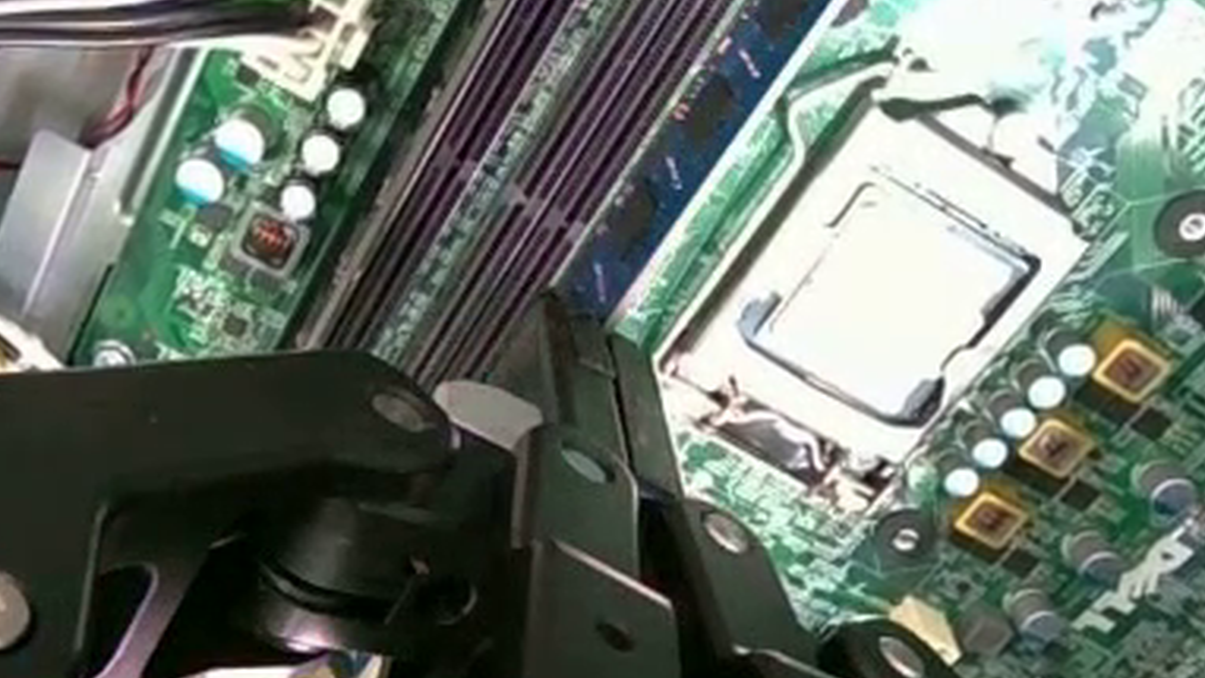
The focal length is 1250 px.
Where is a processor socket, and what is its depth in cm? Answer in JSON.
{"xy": [903, 260], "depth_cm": 20.9}
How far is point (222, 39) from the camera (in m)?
0.16
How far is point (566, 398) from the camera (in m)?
0.14
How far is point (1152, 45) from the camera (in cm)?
19.2
